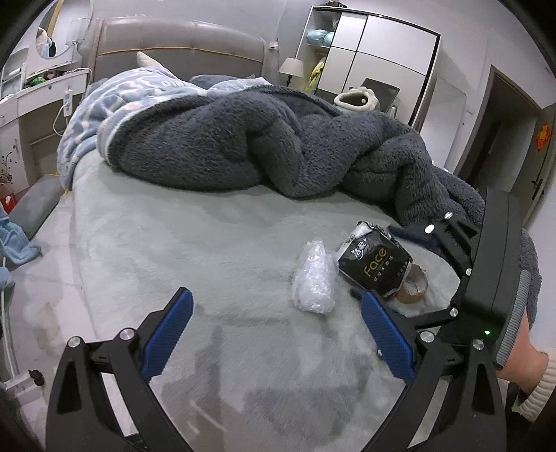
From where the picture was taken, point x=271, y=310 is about 0.161 m away.
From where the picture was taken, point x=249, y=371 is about 0.122 m away.
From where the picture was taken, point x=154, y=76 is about 0.574 m away.
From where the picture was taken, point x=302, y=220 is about 0.268 m away.
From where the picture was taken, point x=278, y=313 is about 0.160 m away.
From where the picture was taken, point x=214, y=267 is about 0.180 m away.
